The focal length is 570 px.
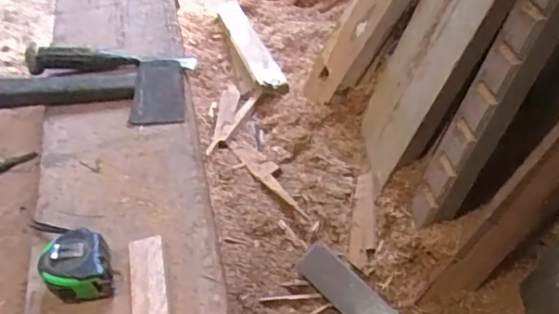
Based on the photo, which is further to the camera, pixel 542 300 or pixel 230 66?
pixel 230 66

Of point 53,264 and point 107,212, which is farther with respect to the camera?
point 107,212

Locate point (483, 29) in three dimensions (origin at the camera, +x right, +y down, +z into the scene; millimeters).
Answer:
(371, -233, 1002)

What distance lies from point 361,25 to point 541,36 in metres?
0.540

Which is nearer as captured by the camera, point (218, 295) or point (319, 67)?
point (218, 295)

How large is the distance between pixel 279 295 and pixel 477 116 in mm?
534

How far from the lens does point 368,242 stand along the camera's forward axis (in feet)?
3.886

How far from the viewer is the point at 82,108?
87.9 cm

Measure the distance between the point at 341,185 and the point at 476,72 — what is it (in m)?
0.419

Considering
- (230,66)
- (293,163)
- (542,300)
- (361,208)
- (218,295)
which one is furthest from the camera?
(230,66)

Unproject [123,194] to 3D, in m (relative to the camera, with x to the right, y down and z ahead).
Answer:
(-0.185, 0.048, 0.752)

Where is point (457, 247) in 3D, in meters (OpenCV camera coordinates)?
(0.342, 0.174, 1.044)

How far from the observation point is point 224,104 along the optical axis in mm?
1667

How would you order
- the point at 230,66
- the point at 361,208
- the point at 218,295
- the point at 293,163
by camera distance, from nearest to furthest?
the point at 218,295 < the point at 361,208 < the point at 293,163 < the point at 230,66

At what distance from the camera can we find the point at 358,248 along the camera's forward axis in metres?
1.178

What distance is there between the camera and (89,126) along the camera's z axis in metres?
0.849

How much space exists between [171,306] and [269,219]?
68.6 cm

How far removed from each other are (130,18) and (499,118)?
670 millimetres

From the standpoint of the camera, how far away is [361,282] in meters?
1.127

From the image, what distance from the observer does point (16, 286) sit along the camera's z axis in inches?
61.07

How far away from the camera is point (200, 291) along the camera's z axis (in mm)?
635

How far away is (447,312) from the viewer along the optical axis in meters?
1.092

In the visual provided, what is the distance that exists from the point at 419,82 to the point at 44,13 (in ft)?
5.164
